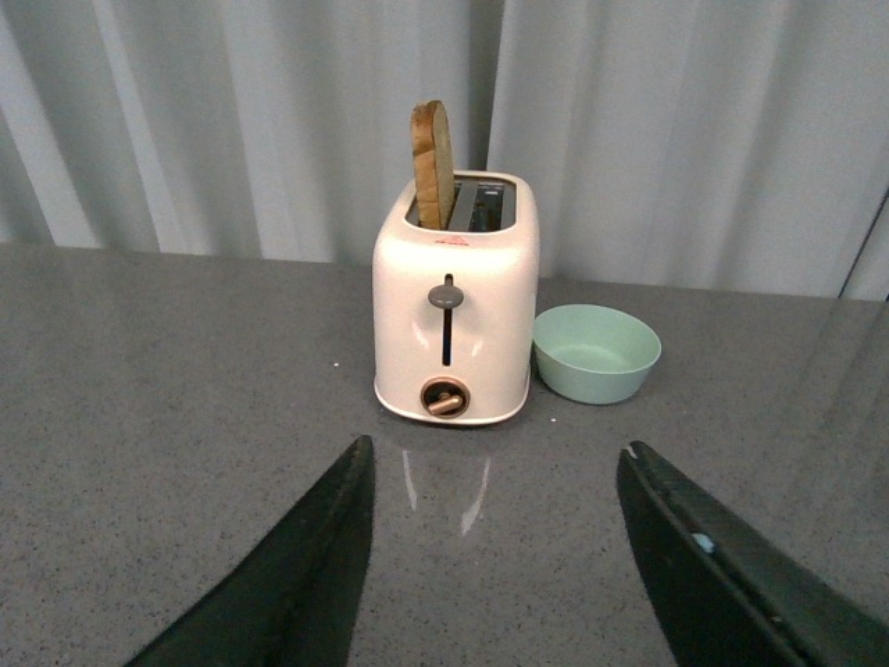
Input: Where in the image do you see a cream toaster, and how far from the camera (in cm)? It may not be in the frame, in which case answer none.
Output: (454, 327), 40 cm
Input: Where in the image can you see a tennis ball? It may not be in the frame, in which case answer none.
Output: none
